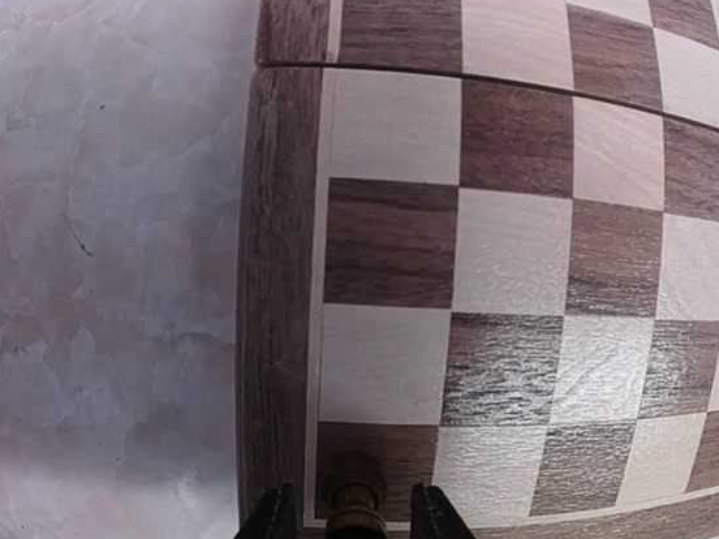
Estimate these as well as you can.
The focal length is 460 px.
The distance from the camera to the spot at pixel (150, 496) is 14cm.
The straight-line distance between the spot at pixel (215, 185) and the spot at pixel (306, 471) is 9cm.
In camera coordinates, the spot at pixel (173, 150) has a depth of 13cm.
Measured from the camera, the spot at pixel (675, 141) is 11cm away.
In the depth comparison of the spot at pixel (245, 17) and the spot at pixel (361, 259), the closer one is the spot at pixel (361, 259).
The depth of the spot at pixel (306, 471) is 11cm.
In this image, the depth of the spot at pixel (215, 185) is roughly 13cm.
